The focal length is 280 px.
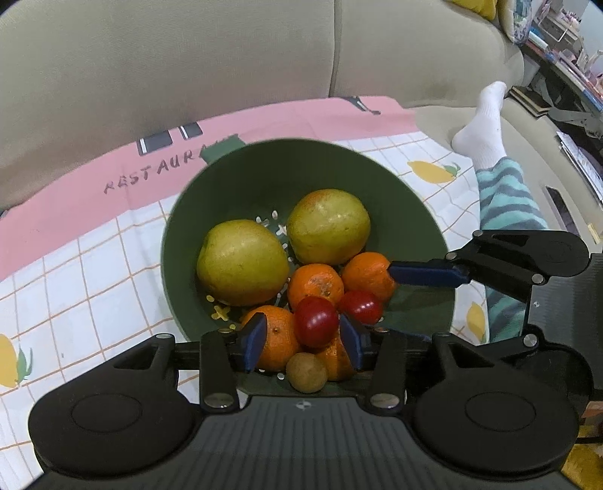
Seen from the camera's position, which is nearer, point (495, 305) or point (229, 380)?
point (229, 380)

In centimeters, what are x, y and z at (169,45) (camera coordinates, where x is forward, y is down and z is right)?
(24.5, -24.9, -16.2)

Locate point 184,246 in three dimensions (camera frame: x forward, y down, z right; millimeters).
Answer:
(166, -2, -75)

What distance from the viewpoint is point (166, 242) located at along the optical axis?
0.483 ft

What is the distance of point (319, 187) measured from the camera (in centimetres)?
24.5

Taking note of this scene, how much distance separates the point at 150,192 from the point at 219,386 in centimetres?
25.2

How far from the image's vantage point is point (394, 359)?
8.0 centimetres

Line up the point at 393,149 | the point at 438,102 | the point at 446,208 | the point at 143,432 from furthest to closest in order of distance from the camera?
1. the point at 438,102
2. the point at 393,149
3. the point at 446,208
4. the point at 143,432

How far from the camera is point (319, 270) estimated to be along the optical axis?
208 mm

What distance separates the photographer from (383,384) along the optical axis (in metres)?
0.066

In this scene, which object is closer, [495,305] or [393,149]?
[495,305]

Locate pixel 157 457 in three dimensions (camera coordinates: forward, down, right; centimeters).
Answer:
(3.8, 4.1, -2.8)

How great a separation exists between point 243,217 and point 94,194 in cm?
18.2

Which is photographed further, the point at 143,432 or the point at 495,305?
the point at 495,305

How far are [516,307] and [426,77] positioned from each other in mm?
507

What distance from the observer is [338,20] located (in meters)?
0.332

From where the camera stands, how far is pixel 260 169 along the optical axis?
21.5 cm

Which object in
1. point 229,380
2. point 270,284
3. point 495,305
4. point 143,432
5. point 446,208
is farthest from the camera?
point 446,208

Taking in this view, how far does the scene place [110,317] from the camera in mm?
188

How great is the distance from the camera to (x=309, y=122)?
35.3 centimetres

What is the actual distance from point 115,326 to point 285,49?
398 millimetres

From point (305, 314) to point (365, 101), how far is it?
39.1 centimetres

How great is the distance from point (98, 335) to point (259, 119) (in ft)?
1.027
